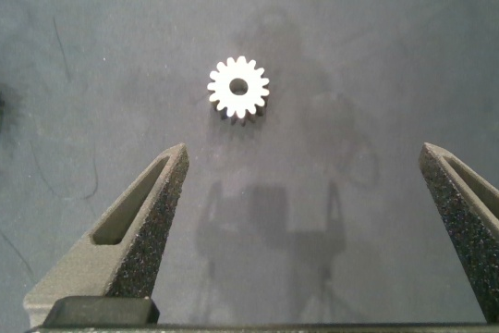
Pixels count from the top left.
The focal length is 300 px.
### How far is the smaller gear seen at x=239, y=91 from me, looking through this camera?
a) 0.444 m
b) 0.733 m
c) 0.270 m
c)

### What gripper opening do I need for the smaller gear seen at x=239, y=91?
a) 0.193 m
b) 0.048 m
c) 0.076 m
d) 0.121 m
b)

